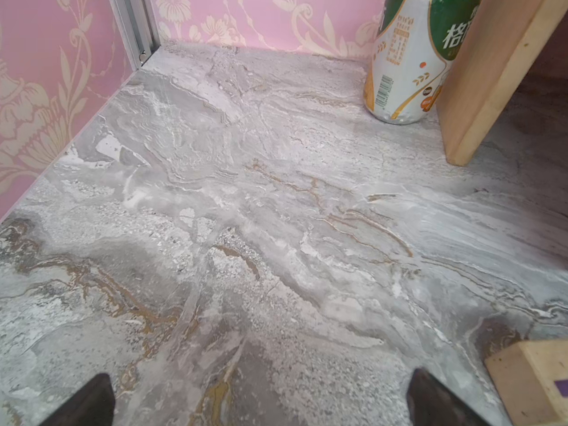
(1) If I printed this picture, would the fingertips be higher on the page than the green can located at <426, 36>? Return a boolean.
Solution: False
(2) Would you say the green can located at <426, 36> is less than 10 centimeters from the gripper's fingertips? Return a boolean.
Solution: False
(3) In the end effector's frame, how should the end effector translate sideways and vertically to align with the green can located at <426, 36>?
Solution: Right: 12.1 centimeters, up: 9.8 centimeters
